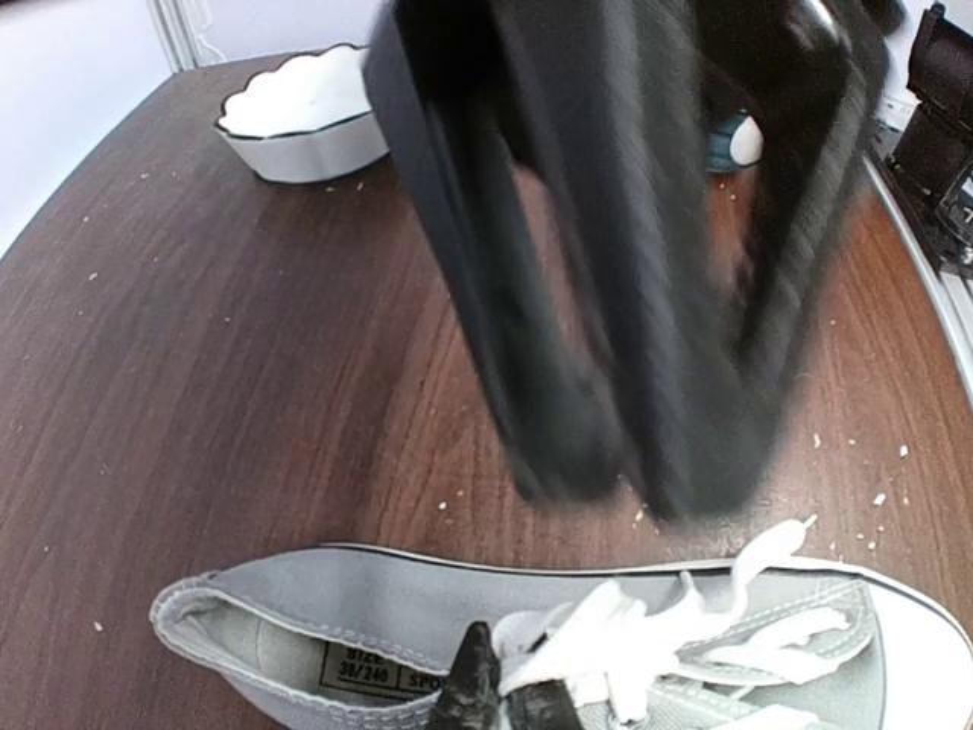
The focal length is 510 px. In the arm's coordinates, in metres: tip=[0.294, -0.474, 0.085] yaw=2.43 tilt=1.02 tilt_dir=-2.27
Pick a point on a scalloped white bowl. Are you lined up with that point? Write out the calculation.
Scalloped white bowl: at (301, 105)
Going straight down, the gripper lands at: (509, 663)
Offset right in the picture ≈ -0.146 m
Offset up in the picture ≈ 0.330 m
Picture right, in the arm's axes = (cos(yaw), sin(yaw)) = (cos(2.43), sin(2.43)) = (-0.757, 0.653)
Picture up, in the arm's axes = (-sin(yaw), cos(yaw)) = (-0.653, -0.757)
Move = offset right · picture right + offset up · picture up = -0.146 · (-0.757, 0.653) + 0.330 · (-0.653, -0.757) = (-0.105, -0.345) m
Target = tip + move = (0.294, -0.474) + (-0.105, -0.345) = (0.189, -0.819) m
Length of the move = √((-0.105)² + (-0.345)²) = 0.361 m
Lined up (within 0.02 m)? 0.361 ≥ 0.02, so no
